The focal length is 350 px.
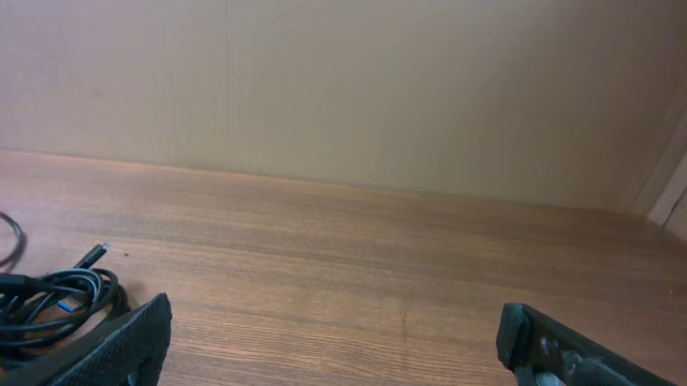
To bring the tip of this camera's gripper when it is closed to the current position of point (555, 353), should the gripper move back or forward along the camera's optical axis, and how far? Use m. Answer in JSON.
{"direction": "back", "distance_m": 0.020}

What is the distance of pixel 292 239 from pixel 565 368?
40.3 centimetres

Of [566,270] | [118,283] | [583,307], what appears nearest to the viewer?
[118,283]

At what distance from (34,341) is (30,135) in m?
0.551

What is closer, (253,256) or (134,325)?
(134,325)

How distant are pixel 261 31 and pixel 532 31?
41.5 cm

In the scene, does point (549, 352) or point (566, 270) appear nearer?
point (549, 352)

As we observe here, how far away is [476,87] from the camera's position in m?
0.560

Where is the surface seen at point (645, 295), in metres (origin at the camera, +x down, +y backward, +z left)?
(0.125, -0.418, -0.371)

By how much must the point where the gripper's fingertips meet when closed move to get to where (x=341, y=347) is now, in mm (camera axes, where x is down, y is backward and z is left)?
(104, -215, -2)

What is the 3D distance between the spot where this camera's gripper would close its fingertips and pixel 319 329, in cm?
25.2

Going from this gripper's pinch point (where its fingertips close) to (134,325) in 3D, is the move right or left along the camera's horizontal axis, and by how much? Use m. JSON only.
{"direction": "left", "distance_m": 0.046}

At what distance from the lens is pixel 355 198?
23.05 inches

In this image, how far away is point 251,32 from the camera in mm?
544

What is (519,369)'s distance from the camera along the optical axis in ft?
0.292

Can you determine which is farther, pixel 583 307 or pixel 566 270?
pixel 566 270

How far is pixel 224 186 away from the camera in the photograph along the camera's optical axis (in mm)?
589

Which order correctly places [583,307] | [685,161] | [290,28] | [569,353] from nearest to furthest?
[569,353]
[583,307]
[290,28]
[685,161]

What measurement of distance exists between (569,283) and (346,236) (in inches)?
11.18

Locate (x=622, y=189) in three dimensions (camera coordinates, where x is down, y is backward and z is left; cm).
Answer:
(-0.5, -62.0, -50.8)

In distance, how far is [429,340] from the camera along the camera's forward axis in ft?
1.071

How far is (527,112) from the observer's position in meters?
0.573

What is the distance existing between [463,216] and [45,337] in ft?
1.724

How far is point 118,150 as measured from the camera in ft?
2.105

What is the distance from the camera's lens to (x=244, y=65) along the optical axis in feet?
1.857

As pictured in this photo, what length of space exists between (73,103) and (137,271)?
418 millimetres

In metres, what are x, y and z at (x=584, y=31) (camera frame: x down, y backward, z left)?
(-0.242, -0.517, -0.367)
